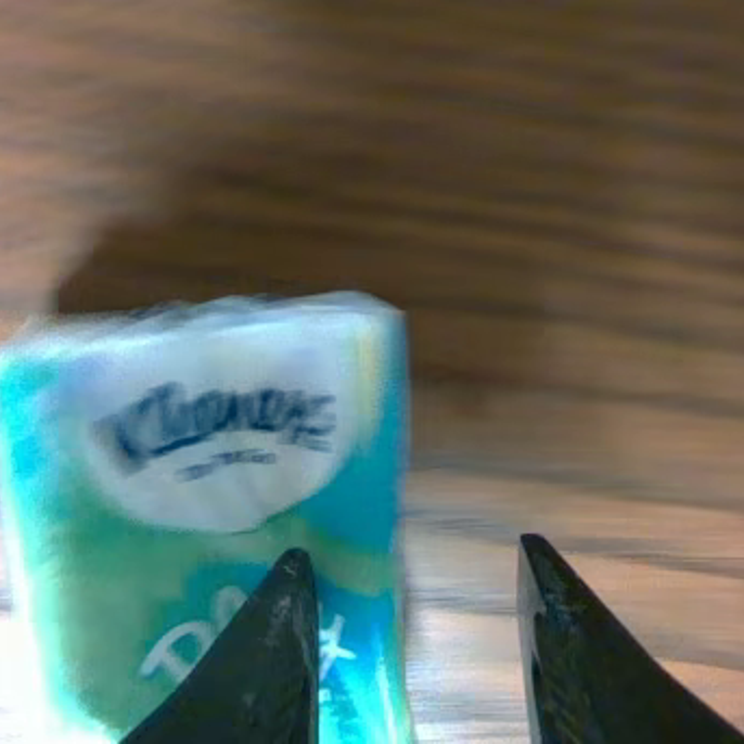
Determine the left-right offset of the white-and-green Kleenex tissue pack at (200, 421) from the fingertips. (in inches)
0.9 to the left
